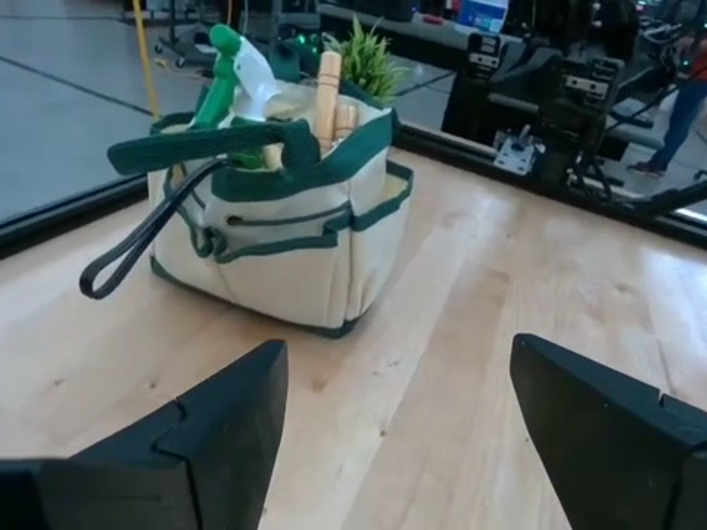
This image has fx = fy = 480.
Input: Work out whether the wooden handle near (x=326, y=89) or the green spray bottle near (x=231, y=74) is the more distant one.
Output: As for the wooden handle near (x=326, y=89) and the green spray bottle near (x=231, y=74), the farther away is the wooden handle.
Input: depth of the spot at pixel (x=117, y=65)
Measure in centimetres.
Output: The estimated depth of the spot at pixel (x=117, y=65) from the camera is 399.4 cm.
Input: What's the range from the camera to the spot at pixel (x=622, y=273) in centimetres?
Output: The distance from the camera to the spot at pixel (x=622, y=273) is 53.7 cm.
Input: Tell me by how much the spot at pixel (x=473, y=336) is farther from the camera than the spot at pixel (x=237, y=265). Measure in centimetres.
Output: Relative to the camera, the spot at pixel (x=473, y=336) is deeper than the spot at pixel (x=237, y=265) by 8.3 cm.
